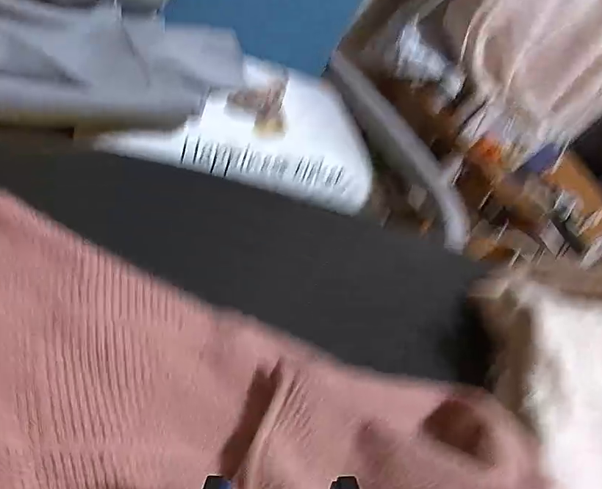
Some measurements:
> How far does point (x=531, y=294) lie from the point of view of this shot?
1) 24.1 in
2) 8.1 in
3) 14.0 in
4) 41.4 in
3
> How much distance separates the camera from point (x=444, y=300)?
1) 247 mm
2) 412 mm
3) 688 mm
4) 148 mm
2
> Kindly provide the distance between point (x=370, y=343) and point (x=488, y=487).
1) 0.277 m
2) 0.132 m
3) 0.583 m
2
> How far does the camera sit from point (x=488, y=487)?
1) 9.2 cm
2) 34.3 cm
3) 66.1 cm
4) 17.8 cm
4
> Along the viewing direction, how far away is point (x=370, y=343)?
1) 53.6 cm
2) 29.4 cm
2
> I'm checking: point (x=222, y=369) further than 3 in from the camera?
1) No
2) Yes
2
